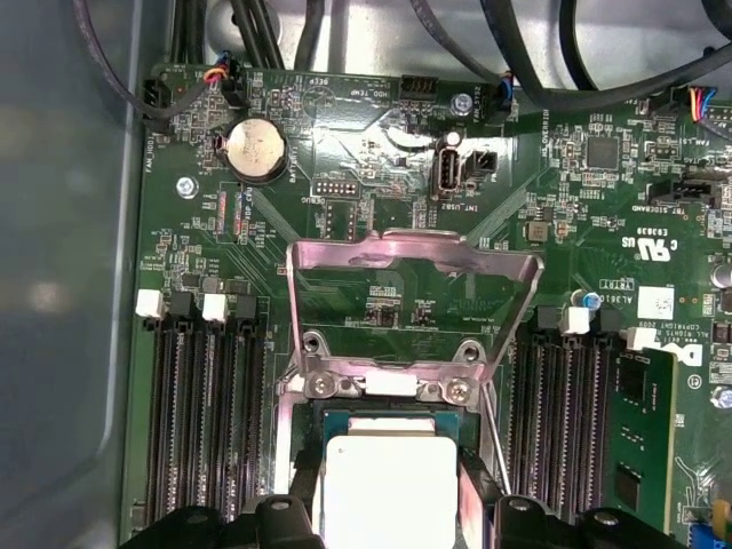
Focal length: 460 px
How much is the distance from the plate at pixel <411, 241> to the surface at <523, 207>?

4.2 cm

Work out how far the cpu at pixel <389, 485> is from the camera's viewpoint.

14.3 cm

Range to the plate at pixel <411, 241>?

15.8 cm

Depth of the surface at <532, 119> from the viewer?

16.2 cm

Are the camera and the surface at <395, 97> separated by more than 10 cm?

Yes

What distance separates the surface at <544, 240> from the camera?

15.9 cm

